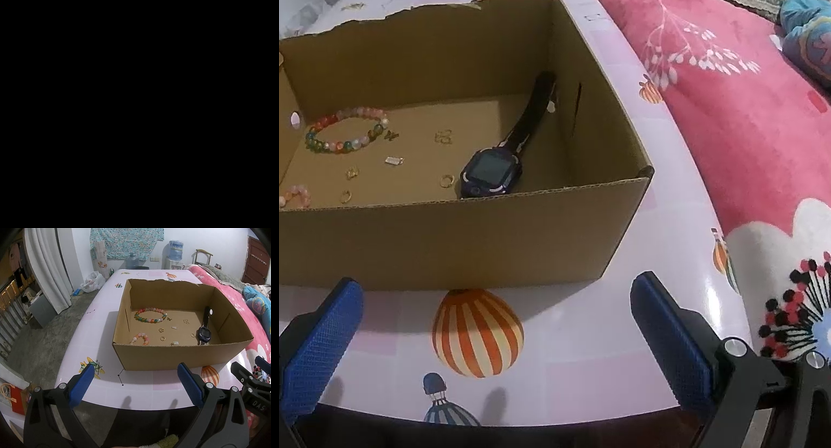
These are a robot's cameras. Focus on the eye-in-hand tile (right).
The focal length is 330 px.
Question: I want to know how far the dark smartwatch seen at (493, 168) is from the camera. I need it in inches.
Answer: 10.3 inches.

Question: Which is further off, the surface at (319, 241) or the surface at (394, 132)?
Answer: The surface at (394, 132).

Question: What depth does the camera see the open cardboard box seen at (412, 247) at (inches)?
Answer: 6.2 inches.

